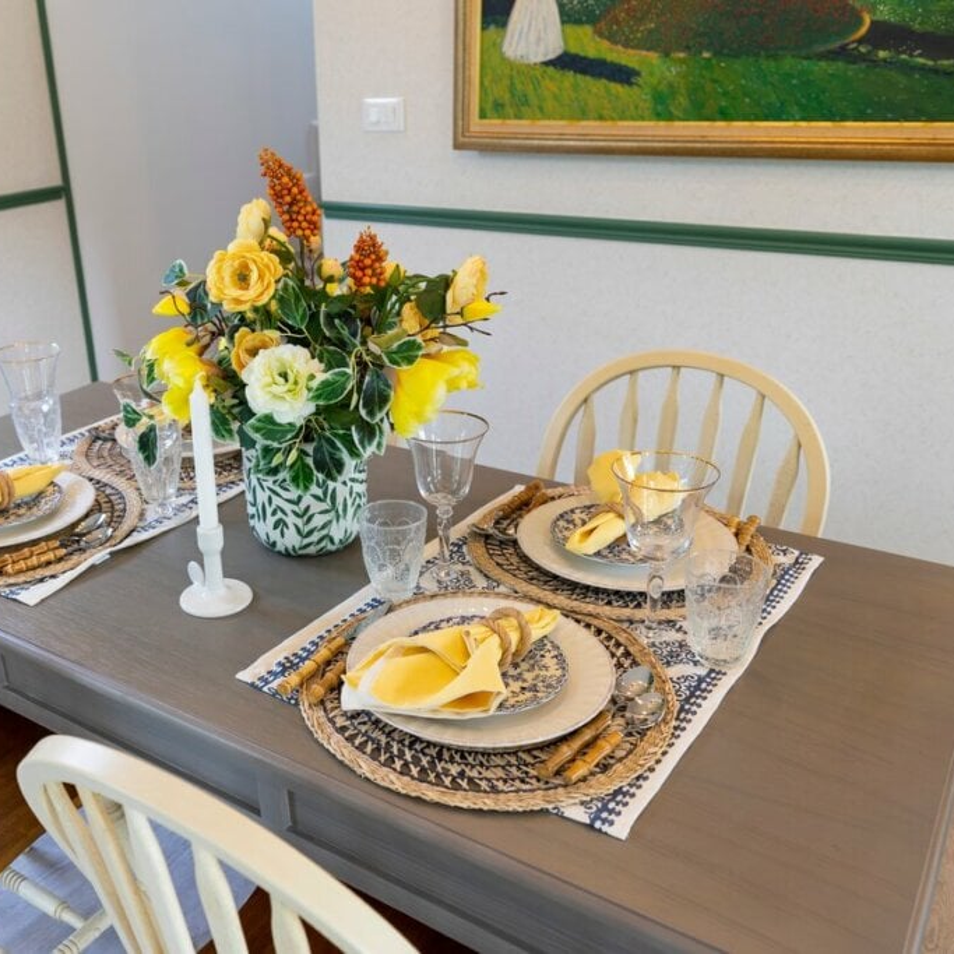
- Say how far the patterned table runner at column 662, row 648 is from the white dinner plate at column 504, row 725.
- Approx. 0.24m
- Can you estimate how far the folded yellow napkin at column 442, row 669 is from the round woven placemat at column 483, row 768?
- Approx. 0.13m
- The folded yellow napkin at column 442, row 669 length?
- Approx. 0.23m
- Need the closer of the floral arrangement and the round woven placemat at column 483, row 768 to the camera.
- The round woven placemat
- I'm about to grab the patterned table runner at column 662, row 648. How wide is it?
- Approx. 0.35m
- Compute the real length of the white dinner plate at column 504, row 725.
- Approx. 0.27m
